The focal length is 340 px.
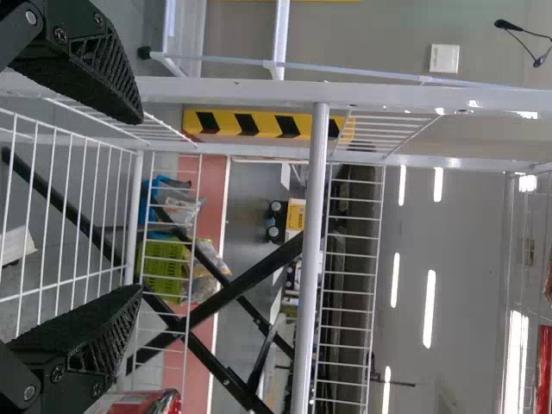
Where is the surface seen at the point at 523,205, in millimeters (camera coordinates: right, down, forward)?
(344, 3, 465)

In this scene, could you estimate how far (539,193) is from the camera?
0.463 m

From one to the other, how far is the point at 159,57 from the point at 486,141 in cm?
135.3

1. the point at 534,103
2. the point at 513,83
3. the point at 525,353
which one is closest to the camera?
the point at 534,103

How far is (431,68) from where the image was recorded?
146.2 centimetres

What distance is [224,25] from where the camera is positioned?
5.183ft

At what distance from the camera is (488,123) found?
1.434m

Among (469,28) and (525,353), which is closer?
(525,353)

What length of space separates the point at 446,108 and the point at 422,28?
1527 mm

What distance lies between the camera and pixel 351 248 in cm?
47.8

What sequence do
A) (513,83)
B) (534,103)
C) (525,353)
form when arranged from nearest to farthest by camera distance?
(534,103), (525,353), (513,83)

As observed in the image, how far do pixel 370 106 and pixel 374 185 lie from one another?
25.7 centimetres

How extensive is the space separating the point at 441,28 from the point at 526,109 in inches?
60.12

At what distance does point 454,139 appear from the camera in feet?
4.769

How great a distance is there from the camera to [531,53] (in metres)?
1.400

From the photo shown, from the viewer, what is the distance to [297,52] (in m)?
1.544

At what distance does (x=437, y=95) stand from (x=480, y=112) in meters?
0.033

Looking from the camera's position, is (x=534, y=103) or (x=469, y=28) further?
(x=469, y=28)

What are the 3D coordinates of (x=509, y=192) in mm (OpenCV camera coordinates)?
(327, -15, 469)

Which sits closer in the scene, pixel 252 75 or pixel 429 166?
pixel 429 166

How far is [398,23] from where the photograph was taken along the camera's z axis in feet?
4.863

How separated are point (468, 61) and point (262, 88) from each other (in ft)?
5.121

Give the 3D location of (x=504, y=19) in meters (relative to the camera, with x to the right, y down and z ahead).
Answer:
(0.969, -0.779, 1.416)
